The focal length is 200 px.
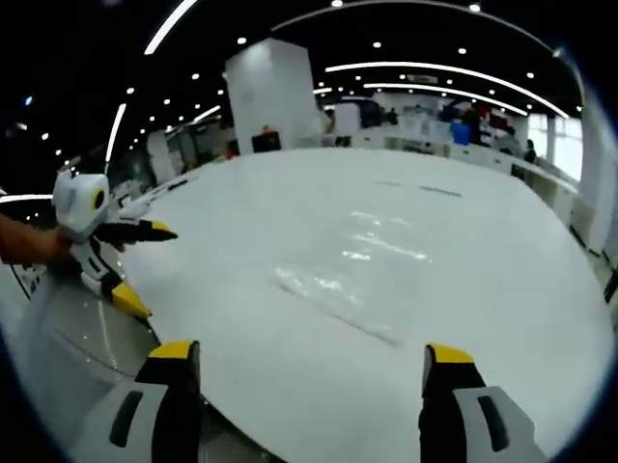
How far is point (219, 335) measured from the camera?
0.585 feet

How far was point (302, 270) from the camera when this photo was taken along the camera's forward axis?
24.2cm

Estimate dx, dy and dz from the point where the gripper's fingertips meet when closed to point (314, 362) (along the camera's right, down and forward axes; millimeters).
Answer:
(-8, 45, 22)

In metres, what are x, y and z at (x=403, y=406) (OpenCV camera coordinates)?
(0.070, 0.124, 0.104)

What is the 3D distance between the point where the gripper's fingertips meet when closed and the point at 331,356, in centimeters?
4.8

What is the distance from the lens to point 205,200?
0.501 metres

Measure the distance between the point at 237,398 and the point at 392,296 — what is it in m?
0.177

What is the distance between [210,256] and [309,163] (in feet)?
1.530

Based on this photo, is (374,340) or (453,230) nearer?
(374,340)

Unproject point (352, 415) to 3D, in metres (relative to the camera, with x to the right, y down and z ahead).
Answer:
(0.032, 0.128, 0.108)

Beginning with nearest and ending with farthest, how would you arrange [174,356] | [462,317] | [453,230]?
[174,356] → [462,317] → [453,230]

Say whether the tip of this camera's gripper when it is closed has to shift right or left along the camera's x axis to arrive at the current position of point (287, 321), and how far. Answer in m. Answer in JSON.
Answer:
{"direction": "left", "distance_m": 0.033}

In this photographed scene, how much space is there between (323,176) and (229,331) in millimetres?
432

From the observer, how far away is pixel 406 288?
0.645 feet

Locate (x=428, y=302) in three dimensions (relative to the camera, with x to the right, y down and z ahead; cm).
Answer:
(12.1, 6.1, 17.7)

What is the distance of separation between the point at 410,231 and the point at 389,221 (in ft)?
0.132

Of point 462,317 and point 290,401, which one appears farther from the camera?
point 462,317

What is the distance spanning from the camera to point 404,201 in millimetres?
352

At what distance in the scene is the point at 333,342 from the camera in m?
0.163

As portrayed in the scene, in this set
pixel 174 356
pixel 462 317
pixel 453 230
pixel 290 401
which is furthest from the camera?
pixel 453 230

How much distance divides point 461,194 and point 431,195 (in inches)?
3.53

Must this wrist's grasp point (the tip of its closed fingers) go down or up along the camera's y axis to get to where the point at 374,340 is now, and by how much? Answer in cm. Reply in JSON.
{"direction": "down", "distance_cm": 3.1}

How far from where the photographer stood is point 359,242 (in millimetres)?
269

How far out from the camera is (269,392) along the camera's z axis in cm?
13.0

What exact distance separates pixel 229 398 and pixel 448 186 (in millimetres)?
547

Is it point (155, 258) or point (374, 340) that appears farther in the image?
point (155, 258)

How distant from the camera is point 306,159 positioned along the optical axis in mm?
678
